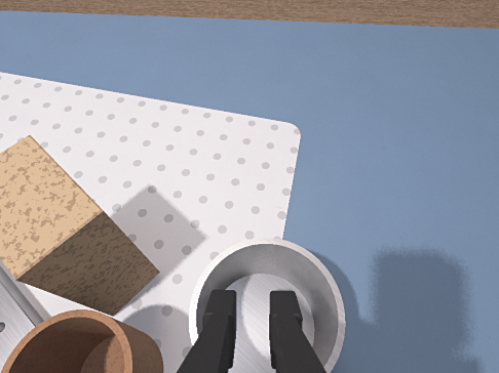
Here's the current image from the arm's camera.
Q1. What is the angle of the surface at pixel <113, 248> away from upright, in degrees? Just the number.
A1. 0

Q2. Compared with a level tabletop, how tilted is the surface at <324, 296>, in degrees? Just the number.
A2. 90

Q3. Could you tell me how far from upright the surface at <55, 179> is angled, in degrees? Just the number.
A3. 90

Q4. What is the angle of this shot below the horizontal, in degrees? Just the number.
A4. 61

